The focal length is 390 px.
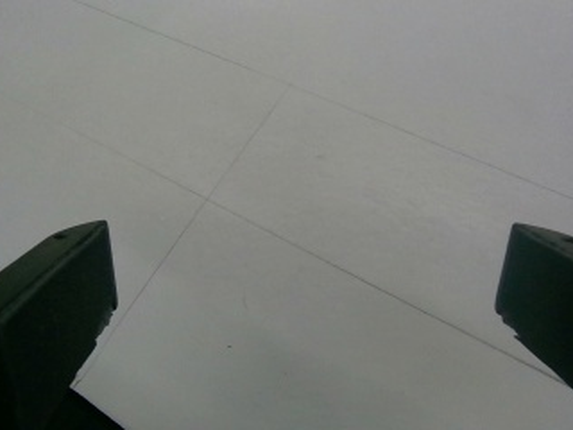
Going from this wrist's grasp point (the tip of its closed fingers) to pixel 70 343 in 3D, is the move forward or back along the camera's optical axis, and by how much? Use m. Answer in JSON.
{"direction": "back", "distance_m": 0.041}

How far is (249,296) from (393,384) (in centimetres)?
7.4

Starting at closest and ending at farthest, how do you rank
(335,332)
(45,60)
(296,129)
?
(335,332)
(296,129)
(45,60)

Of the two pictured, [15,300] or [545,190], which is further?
[545,190]

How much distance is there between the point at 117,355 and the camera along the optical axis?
0.174 meters

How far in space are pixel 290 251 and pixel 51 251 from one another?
13.2cm

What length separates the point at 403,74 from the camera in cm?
24.6

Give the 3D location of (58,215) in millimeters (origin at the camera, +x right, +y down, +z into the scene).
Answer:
(-124, 0, 204)

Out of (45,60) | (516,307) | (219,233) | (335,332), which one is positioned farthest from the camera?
(45,60)

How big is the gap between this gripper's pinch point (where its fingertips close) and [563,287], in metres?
0.062

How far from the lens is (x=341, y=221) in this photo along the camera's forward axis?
203 millimetres

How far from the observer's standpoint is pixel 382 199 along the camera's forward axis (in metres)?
0.208

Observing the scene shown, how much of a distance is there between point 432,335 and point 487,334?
0.081 feet

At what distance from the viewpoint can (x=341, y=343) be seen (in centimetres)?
17.7

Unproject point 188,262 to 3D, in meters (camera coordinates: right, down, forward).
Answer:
(-0.049, 0.024, 0.193)

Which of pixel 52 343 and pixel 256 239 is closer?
pixel 52 343

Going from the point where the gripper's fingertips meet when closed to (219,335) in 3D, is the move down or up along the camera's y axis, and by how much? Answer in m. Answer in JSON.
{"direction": "down", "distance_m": 0.047}

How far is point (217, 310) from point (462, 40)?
23.0 centimetres

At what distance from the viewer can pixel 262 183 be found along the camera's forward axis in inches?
8.36

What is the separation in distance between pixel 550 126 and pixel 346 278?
0.496ft

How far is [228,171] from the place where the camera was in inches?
8.50

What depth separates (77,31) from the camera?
0.267 meters

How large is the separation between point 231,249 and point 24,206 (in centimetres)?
12.0

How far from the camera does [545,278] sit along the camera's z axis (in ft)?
0.277

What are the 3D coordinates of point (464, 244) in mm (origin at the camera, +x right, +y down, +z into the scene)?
(88, 15, 197)

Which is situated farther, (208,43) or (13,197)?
(208,43)

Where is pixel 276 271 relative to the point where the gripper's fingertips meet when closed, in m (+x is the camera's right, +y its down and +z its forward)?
(-0.008, 0.019, 0.078)
